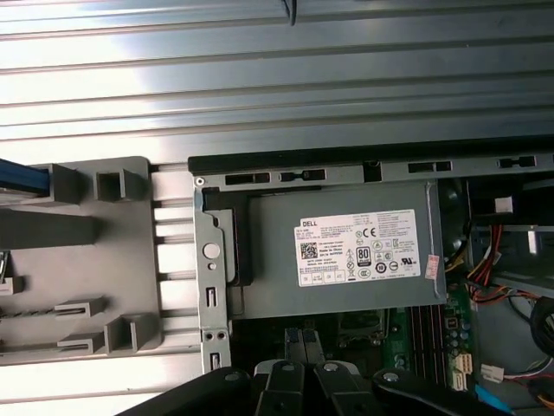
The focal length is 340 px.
Could you tell me how far apart point <306, 323> and point <269, 107> really are? Tell me briefly.

Straight-line distance, point <306, 323> to point <269, 107>: 0.236 m.

How far away does point <172, 80> sit from the point where this was shot? Answer in a sentence.

The estimated depth of point <172, 80> from the camera is 0.381 m.

distance from camera to point <306, 323>? Answer in a sentence.

The distance from the camera to point <306, 323> comes out to 0.347 m.

